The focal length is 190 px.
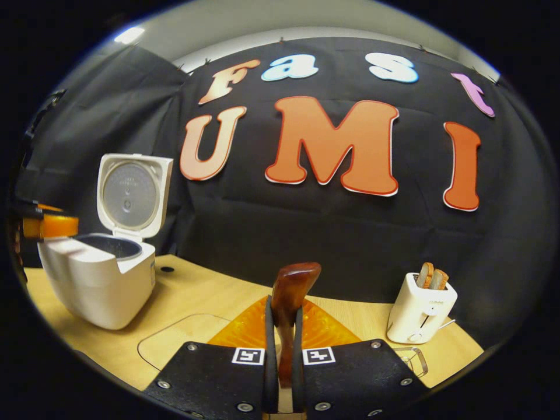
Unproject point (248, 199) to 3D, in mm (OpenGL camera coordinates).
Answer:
(-98, 36, -569)

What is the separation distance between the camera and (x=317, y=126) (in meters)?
0.499

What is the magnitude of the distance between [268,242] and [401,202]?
16.25 inches

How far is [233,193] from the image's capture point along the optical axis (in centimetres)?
58.6

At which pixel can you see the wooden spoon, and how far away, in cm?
(291, 291), 9.9 cm

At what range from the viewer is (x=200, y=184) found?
0.630m

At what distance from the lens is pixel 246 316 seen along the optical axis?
0.327 feet

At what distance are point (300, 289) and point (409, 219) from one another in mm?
488

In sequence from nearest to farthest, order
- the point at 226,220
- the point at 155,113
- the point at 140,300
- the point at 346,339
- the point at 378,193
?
the point at 346,339 → the point at 140,300 → the point at 378,193 → the point at 226,220 → the point at 155,113

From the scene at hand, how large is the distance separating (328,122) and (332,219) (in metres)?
0.326

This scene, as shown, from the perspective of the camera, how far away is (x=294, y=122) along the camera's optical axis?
518 mm

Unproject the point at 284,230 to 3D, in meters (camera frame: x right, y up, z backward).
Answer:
(0.015, -0.068, -0.540)

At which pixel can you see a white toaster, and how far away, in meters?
(422, 309), 0.248 meters

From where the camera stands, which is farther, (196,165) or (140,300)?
(196,165)

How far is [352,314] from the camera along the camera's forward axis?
415 millimetres

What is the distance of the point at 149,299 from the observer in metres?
0.348

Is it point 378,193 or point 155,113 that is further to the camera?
point 155,113

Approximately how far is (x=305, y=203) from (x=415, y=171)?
0.344 m

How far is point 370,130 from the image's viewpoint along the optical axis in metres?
0.452
